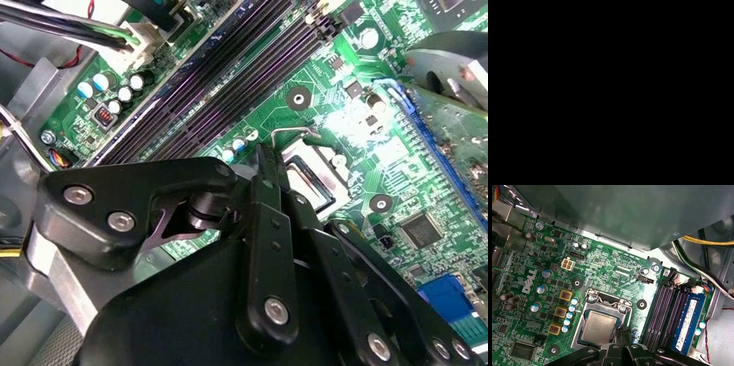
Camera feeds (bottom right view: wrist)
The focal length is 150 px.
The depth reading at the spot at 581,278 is sixteen centimetres.
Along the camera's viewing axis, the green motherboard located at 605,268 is sixteen centimetres out.
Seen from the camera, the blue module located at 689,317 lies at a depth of fifteen centimetres.
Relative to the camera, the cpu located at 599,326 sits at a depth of sixteen centimetres.
